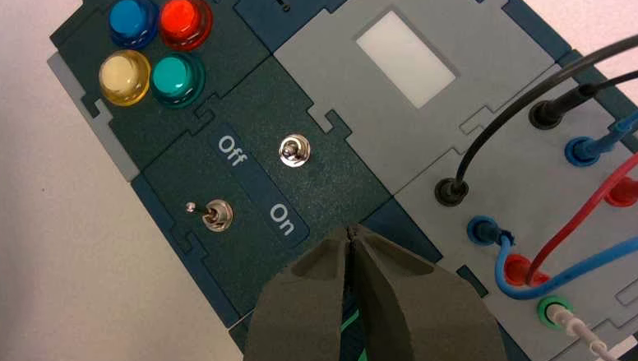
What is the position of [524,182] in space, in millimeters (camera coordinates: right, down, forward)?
(94, 1, 158)

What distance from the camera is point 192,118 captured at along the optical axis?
0.194 meters

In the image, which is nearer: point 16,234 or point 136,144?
point 136,144

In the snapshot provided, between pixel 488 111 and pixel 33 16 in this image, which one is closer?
pixel 488 111

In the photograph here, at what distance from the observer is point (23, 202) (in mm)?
319

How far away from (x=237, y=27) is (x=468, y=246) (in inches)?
6.49

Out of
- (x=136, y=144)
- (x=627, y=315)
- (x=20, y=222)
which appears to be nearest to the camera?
(x=627, y=315)

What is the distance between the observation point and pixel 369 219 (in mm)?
171

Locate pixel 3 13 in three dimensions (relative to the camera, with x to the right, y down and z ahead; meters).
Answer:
(-0.299, -0.159, 0.336)

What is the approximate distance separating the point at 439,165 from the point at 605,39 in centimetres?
17.7

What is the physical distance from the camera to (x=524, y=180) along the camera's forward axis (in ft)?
0.518

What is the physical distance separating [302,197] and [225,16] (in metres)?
0.110

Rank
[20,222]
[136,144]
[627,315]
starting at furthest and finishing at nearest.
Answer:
[20,222] > [136,144] > [627,315]

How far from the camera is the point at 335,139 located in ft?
0.580

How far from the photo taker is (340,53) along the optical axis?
0.180 metres

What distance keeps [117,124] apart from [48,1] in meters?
0.226

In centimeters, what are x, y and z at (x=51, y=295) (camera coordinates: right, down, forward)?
(-23.1, 10.0, 30.6)

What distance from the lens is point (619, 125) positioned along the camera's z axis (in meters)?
0.121

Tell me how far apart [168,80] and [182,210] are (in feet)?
0.233

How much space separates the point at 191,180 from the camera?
0.627 ft

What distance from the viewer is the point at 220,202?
18.5cm

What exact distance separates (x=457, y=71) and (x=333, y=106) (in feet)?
0.206

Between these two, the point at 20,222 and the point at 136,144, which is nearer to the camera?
the point at 136,144
